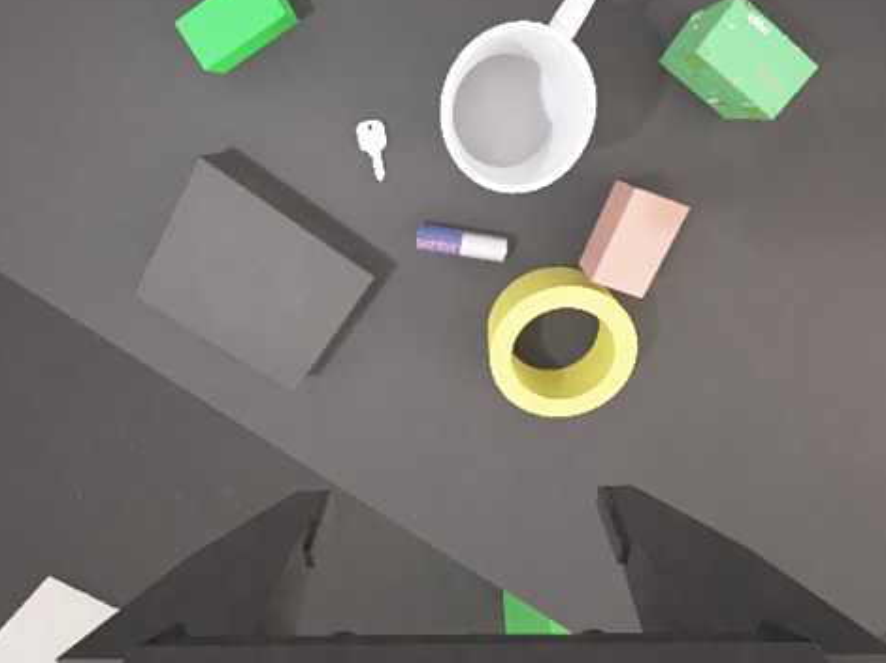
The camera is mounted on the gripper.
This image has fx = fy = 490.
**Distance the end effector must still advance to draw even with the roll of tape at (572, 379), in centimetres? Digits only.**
25.3

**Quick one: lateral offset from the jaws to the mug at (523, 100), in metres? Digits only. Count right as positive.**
0.042

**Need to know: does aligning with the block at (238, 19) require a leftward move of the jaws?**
yep

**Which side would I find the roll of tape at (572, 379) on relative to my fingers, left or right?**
right

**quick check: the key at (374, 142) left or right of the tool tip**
left

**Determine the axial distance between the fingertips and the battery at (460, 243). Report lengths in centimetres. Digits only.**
25.8

